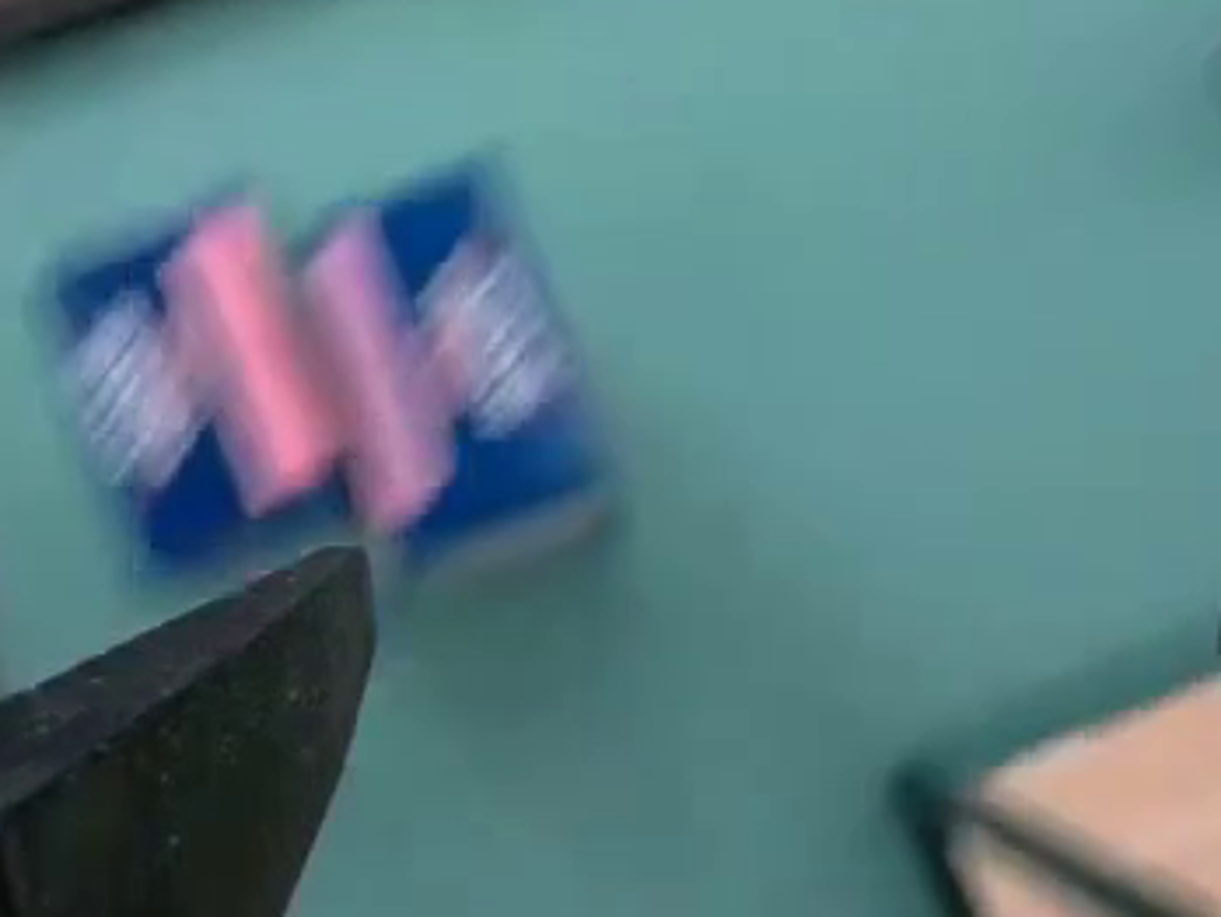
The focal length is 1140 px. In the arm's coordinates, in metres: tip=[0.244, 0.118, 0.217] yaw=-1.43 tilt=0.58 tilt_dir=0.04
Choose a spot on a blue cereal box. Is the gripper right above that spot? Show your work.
Blue cereal box: pixel (491, 369)
Spot straight below the gripper: (690, 647)
Offset right in the picture ≈ -0.044 m
Offset up in the picture ≈ 0.051 m
Picture right, in the arm's axes = (cos(yaw), sin(yaw)) = (cos(-1.43), sin(-1.43)) = (0.140, -0.990)
Picture up, in the arm's axes = (-sin(yaw), cos(yaw)) = (0.990, 0.140)
Move = offset right × picture right + offset up × picture up = -0.044 × (0.140, -0.990) + 0.051 × (0.990, 0.140) = (0.044, 0.051) m
New position = tip + move = (0.244, 0.118) + (0.044, 0.051) = (0.288, 0.169) m
Length of the move = √(0.044² + 0.051²) = 0.067 m
Lined up (within 0.02 m)? 0.067 ≥ 0.02, so no
